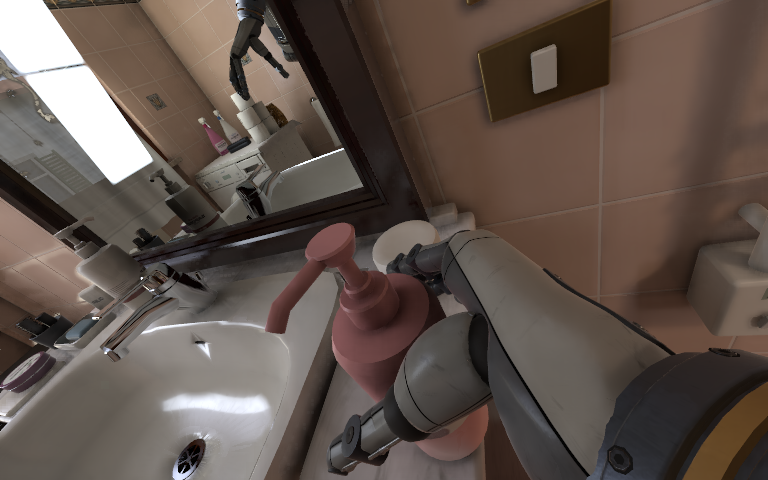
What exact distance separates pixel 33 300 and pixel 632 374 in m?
1.751

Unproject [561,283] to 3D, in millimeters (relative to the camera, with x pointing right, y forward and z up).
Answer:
(57, 94, -14)

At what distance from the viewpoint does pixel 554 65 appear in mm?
293

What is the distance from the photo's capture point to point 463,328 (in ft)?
0.308

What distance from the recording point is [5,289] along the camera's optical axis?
1.089 meters

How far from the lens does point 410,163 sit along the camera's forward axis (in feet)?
1.269

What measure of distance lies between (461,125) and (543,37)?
0.374 ft

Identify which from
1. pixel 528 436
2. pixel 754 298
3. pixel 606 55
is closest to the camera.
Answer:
pixel 528 436

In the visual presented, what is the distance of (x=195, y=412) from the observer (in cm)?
51.5

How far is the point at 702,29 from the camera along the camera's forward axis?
0.879ft

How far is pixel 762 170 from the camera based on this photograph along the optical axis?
332 mm

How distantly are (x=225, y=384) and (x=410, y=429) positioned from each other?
52.0cm

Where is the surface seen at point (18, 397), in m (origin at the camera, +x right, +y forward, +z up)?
(-0.698, 0.555, -0.301)

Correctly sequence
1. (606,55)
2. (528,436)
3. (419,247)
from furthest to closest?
1. (606,55)
2. (419,247)
3. (528,436)

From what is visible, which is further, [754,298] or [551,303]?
[754,298]

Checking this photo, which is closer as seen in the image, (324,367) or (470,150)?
(324,367)

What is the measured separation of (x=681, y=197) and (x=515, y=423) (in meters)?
0.468

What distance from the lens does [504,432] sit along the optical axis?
0.497 metres

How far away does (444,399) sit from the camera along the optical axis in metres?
0.094

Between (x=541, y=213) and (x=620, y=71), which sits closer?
(x=620, y=71)

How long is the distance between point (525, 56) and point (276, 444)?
0.448 meters

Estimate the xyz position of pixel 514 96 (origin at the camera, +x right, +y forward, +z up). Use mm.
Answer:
(146, 326, 161)

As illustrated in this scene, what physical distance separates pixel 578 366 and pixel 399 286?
0.113 m
